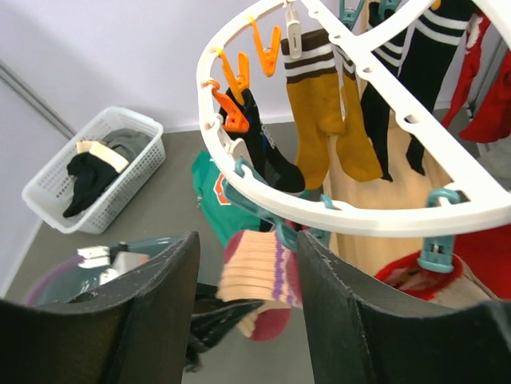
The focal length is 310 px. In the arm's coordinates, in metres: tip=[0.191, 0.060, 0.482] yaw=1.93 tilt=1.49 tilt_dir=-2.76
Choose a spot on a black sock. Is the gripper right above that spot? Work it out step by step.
Black sock: at (439, 31)
Going straight down, the gripper lands at: (320, 362)
Offset right in the picture: about 0.204 m
Offset up in the picture: about 0.307 m
Picture right, in the arm's axes = (cos(yaw), sin(yaw)) = (cos(1.93), sin(1.93)) = (-0.352, 0.936)
Picture up, in the arm's axes = (-sin(yaw), cos(yaw)) = (-0.936, -0.352)
Move = offset right * picture right + offset up * picture up = 0.204 * (-0.352, 0.936) + 0.307 * (-0.936, -0.352) = (-0.359, 0.083) m
New position = tip + move = (0.191, 0.060) + (-0.359, 0.083) = (-0.168, 0.143) m
Length of the move = sqrt((-0.359)^2 + 0.083^2) = 0.368 m
Lined up (within 0.02 m)? 0.368 >= 0.02, so no
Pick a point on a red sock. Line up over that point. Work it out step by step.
Red sock: at (460, 94)
Going straight down, the gripper lands at: (320, 362)
Offset right in the picture: about 0.252 m
Offset up in the picture: about 0.303 m
Picture right, in the arm's axes = (cos(yaw), sin(yaw)) = (cos(1.93), sin(1.93)) = (-0.352, 0.936)
Picture up, in the arm's axes = (-sin(yaw), cos(yaw)) = (-0.936, -0.352)
Move = offset right * picture right + offset up * picture up = 0.252 * (-0.352, 0.936) + 0.303 * (-0.936, -0.352) = (-0.372, 0.129) m
New position = tip + move = (0.191, 0.060) + (-0.372, 0.129) = (-0.181, 0.189) m
Length of the move = sqrt((-0.372)^2 + 0.129^2) = 0.394 m
Already lined up (within 0.02 m)? 0.394 >= 0.02, so no
